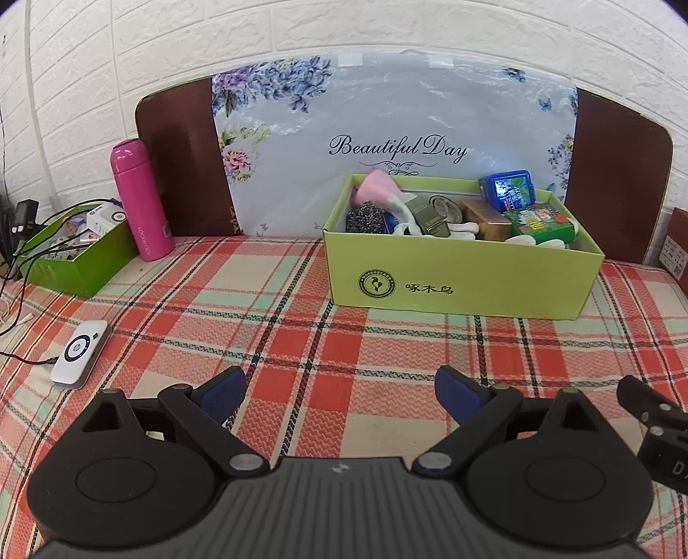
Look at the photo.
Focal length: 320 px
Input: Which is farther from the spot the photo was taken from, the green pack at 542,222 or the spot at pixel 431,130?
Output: The spot at pixel 431,130.
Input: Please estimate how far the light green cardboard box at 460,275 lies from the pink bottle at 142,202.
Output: 43.9 centimetres.
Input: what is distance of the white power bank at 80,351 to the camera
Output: 26.6 centimetres.
